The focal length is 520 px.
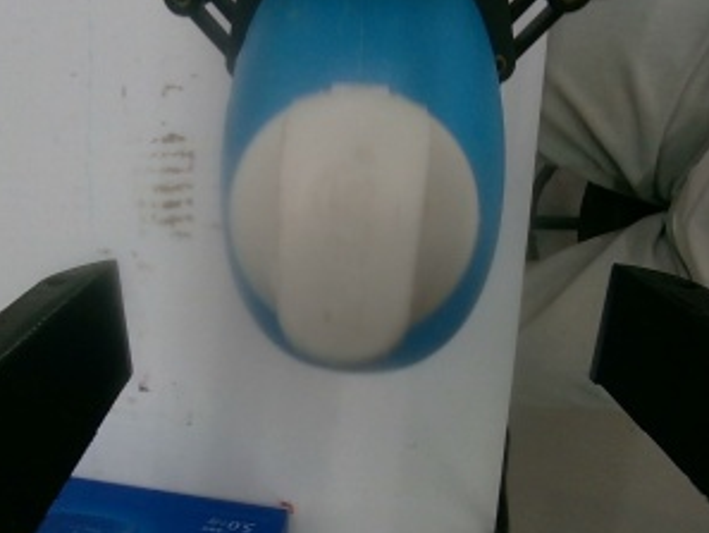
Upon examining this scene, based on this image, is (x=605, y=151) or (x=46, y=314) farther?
(x=605, y=151)

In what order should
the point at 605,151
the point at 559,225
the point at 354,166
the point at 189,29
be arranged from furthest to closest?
the point at 559,225 → the point at 605,151 → the point at 189,29 → the point at 354,166

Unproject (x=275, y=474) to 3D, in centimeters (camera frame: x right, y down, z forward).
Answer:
(-5.7, 14.9, 36.8)

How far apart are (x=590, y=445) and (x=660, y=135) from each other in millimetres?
750

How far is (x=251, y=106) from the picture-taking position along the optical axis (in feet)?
0.267

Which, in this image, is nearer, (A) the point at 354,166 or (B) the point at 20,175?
(A) the point at 354,166

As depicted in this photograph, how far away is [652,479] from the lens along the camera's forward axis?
102.2 centimetres

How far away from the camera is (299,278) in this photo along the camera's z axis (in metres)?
0.071

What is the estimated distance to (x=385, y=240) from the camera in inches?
2.74

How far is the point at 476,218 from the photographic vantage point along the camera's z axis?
75 mm

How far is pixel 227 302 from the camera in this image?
355mm

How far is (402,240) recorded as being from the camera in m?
0.070

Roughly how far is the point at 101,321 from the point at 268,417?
0.295 metres

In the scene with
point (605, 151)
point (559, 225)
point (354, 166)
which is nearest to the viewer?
point (354, 166)

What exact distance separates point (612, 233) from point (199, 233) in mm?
401

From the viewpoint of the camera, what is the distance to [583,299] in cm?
48.2

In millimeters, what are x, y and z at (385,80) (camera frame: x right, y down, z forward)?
(4, -27, 77)

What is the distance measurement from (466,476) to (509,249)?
15.7 centimetres

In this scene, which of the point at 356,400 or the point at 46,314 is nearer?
the point at 46,314

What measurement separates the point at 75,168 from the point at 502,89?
0.964 feet

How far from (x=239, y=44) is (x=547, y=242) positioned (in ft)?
2.503

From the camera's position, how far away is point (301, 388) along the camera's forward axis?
0.359 meters

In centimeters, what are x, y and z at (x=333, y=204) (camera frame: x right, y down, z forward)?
(-0.3, -0.8, 6.8)
